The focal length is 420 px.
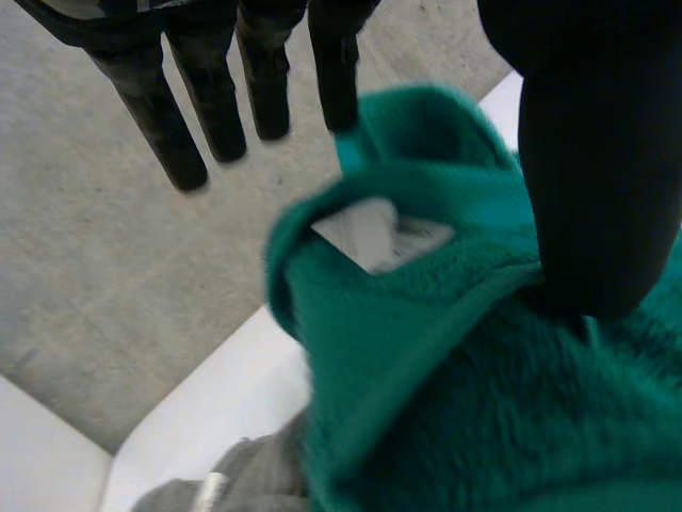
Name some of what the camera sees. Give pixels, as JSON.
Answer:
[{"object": "white label", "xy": [385, 228]}]

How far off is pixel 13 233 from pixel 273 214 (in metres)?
0.271

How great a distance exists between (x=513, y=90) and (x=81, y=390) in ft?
2.092

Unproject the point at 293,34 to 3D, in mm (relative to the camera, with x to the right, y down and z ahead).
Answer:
(-59, -275, 508)

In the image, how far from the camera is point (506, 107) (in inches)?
19.67

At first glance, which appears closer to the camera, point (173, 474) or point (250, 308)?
point (173, 474)

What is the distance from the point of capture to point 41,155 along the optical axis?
1.399ft

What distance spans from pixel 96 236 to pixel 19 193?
0.080m

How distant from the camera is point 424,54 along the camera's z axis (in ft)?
1.892

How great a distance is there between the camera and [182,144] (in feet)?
0.438

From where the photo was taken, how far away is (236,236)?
50.8cm

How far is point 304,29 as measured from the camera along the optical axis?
0.511 metres

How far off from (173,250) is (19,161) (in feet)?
0.559

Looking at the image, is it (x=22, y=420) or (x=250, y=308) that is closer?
(x=22, y=420)

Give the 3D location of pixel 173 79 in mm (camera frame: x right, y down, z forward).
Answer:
(-188, -200, 462)

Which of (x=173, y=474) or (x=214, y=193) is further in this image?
(x=214, y=193)

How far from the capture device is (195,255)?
49.3cm

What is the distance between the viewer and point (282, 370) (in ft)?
1.119
